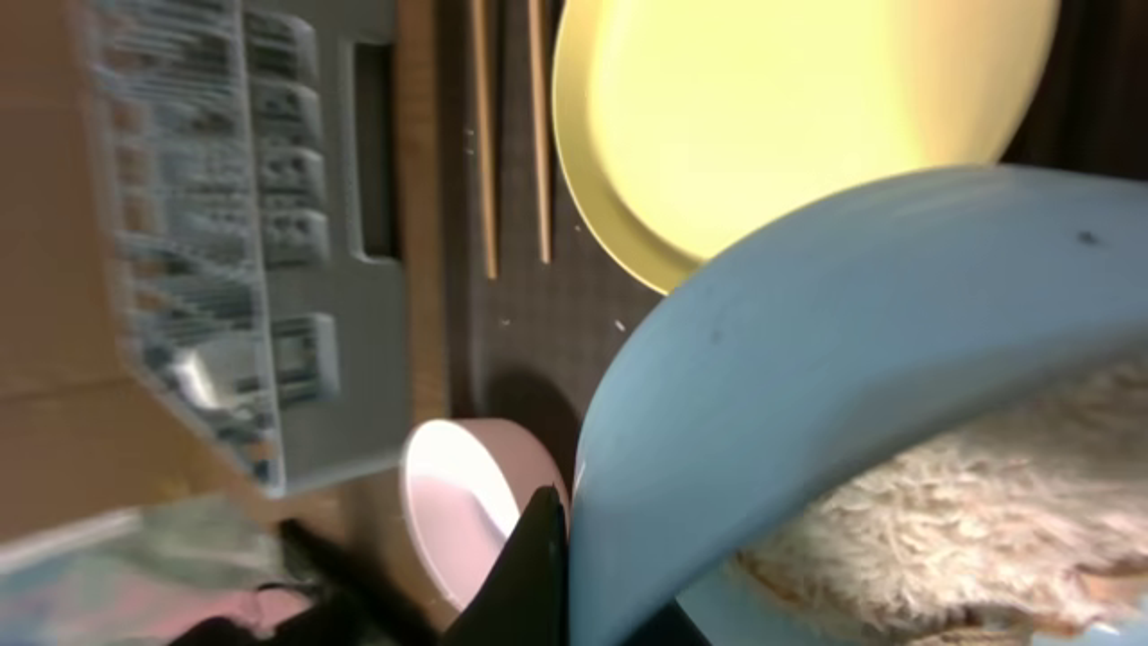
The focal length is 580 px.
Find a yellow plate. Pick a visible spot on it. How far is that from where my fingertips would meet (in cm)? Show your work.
Where the fingertips would meet: at (567, 534), depth ~ 9.5 cm
Yellow plate: at (743, 106), depth ~ 22.8 cm
Ahead = object depth - fingertip depth = 22.8 - 9.5 = 13.3 cm
Right of the fingertips ~ 6.9 cm
Down from the fingertips ~ -11.9 cm
Straight-line distance = sqrt(ahead**2 + right**2 + down**2) = sqrt(13.3**2 + 6.9**2 + (-11.9)**2) = 19.1 cm
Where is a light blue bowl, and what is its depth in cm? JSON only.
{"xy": [942, 288], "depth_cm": 5.5}
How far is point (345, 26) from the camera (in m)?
0.378
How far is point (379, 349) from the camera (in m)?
0.429
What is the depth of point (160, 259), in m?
0.717
